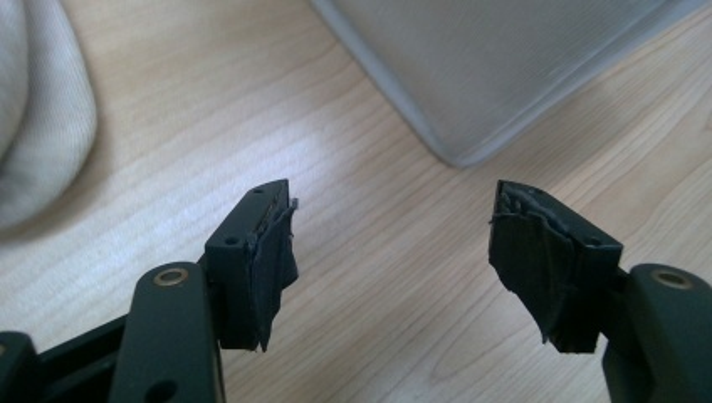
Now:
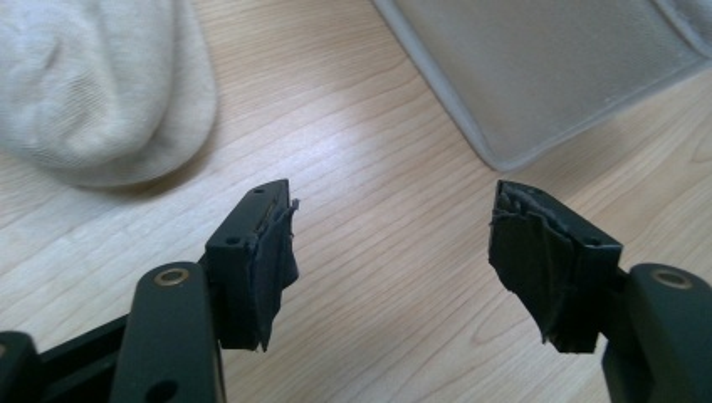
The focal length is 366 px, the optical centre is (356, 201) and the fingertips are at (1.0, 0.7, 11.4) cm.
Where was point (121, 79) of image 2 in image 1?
out of view
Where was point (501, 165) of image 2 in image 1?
[457, 160]
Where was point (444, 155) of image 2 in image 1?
[391, 152]
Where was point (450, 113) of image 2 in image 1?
[393, 103]
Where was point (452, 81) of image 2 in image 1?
[388, 65]
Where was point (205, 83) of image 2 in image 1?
[78, 101]
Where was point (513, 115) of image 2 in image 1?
[454, 100]
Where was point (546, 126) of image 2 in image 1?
[492, 112]
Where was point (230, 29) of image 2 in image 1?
[118, 33]
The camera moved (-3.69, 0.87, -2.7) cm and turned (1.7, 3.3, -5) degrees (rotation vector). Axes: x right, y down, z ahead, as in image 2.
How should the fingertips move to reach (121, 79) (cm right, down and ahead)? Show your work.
In image 1: out of view, so can't triangulate
Depth by eye: about 11.3 cm
Right of the camera = (x - centre x) * depth / focal length = (121 - 356) * 11.3 / 366 = -7.3 cm
Down from the camera = (y - centre y) * depth / focal length = (79 - 201) * 11.3 / 366 = -3.8 cm
Offset = (right, down, depth) - fingertips = (-7.3, -3.8, 11.3) - (1.0, 0.7, 11.4) = (-8.3, -4.5, -0.1) cm
Between the fingers? no
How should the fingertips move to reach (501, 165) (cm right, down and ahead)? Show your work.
In image 1: (457, 160)
Lens distortion: small
With the camera's turn undone = (457, 160) rotated by (-1.7, -3.3, 5) degrees = (437, 179)
Disparity in x = 437 - 501 = -64 px
Pixels from centre = 437 - 356 = 81 px
Depth = (focal length * move right - pixels from centre * move ahead) / disparity = (366 * (-3.69) - 81 * (-2.7)) / (-64) = (-1350.54 - (-218.7)) / (-64) = -1131.84 / (-64) = 17.7 cm
Right of the camera = (x - centre x) * depth / focal length = (501 - 356) * 17.7 / 366 = 7.0 cm
Down from the camera = (y - centre y) * depth / focal length = (165 - 201) * 17.7 / 366 = -1.7 cm
Offset = (right, down, depth) - fingertips = (7.0, -1.7, 17.7) - (1.0, 0.7, 11.4) = (6.0, -2.4, 6.3) cm
Between the fingers? no
